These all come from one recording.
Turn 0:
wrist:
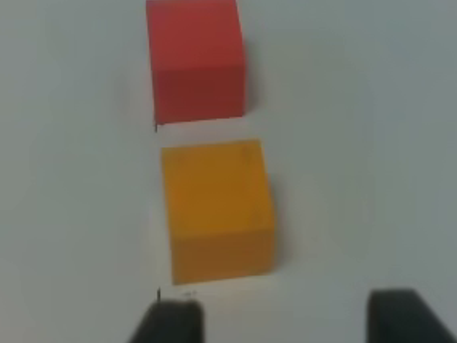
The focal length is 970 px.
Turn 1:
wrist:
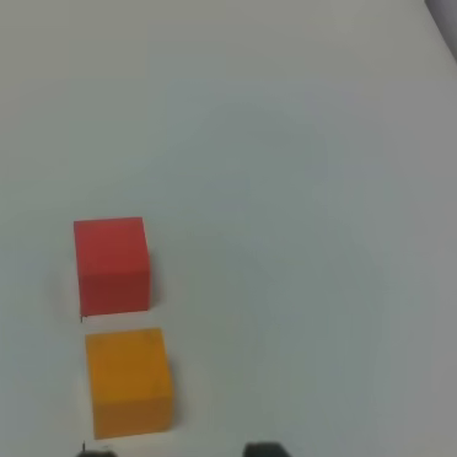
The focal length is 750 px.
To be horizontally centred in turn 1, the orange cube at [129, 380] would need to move right.
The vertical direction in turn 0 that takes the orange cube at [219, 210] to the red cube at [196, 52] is up.
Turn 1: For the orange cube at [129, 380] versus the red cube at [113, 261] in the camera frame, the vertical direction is down.
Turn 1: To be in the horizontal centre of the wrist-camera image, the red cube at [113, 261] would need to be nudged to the right.
